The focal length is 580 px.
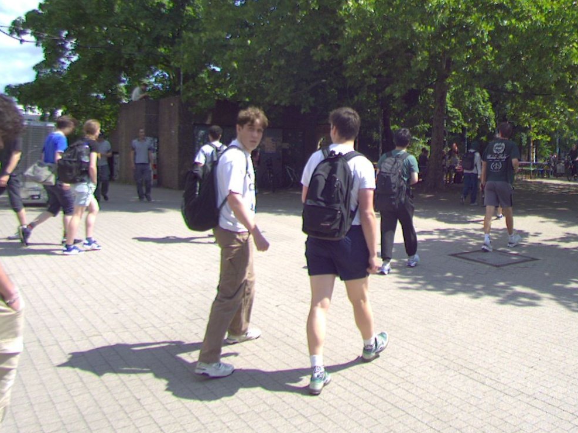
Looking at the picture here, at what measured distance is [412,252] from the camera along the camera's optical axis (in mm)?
7262

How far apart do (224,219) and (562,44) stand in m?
10.2

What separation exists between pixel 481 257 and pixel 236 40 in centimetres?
1229

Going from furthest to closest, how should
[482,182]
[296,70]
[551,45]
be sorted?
1. [296,70]
2. [551,45]
3. [482,182]

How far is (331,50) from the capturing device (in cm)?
1684

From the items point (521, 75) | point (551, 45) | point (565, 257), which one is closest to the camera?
point (565, 257)

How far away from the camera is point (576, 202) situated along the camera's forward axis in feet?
48.2

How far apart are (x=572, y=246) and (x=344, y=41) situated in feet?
22.8

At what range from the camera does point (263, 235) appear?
4020 millimetres

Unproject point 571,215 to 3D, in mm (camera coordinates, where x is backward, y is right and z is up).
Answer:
(-11648, 5980, -22)

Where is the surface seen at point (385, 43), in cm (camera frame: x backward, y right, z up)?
(-1302, 220, 384)

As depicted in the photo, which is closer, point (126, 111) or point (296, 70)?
point (296, 70)

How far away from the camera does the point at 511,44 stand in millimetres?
11854

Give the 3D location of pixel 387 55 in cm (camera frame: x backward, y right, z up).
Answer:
(-1493, 258, 410)

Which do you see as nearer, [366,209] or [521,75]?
[366,209]

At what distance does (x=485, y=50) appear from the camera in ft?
39.9

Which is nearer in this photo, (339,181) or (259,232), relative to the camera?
(339,181)

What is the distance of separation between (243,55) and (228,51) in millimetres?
605

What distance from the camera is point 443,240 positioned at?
9124mm

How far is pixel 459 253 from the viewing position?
8.03 meters

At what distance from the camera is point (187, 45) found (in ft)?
65.0

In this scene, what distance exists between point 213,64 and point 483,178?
13.6m

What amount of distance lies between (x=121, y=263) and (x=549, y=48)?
32.0ft
